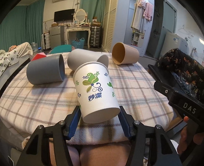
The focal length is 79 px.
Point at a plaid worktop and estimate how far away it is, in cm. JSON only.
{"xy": [134, 89], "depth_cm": 19.2}
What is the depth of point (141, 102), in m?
0.161
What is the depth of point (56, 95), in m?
0.156
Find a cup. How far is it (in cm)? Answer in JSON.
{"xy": [95, 92], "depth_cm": 9.5}
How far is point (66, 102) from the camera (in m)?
0.146
